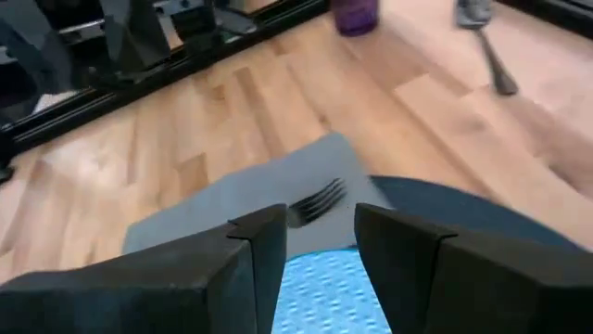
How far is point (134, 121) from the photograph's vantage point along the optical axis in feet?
1.460

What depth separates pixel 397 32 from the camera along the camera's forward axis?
15.32 inches

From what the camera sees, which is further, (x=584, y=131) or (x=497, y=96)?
(x=497, y=96)

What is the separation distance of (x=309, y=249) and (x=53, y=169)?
415 mm

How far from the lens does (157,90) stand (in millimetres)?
481

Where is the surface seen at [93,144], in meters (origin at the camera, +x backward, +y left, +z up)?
(-0.439, 0.297, 0.035)

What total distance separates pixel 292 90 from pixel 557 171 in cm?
27.2

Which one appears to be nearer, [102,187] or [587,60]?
[587,60]

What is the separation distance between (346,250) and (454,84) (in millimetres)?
213

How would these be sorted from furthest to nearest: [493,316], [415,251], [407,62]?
[407,62] → [415,251] → [493,316]

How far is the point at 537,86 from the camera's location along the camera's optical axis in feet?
0.902

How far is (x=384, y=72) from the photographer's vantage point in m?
0.349

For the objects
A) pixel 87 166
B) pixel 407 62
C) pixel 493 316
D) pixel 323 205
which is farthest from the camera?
pixel 87 166

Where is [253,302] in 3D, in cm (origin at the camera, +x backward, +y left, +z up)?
(-6.8, 0.9, -3.1)

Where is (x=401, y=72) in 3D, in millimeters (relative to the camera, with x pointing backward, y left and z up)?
(-340, -121, 108)

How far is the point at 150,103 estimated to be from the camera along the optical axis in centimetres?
46.3

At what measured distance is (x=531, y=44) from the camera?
12.18 inches

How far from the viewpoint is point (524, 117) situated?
0.259m

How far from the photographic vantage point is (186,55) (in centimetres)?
47.6

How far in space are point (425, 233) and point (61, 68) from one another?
0.228 metres

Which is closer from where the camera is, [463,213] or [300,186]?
[463,213]

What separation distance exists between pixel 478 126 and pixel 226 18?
370 mm

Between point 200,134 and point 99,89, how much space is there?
250 mm
